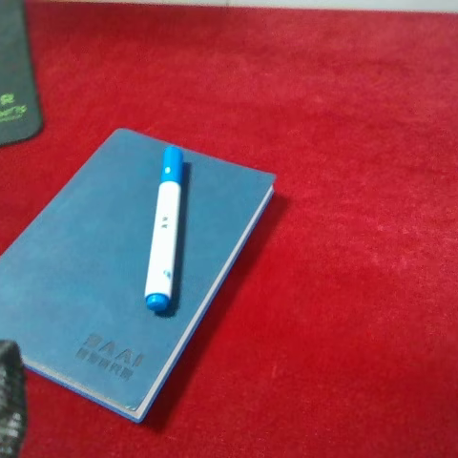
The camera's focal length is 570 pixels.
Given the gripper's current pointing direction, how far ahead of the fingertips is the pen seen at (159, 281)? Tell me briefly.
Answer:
24.2 centimeters more.
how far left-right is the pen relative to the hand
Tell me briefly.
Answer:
Around 4.7 centimeters left.
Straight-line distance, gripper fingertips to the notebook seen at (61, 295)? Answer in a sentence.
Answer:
That's about 30.4 centimeters.
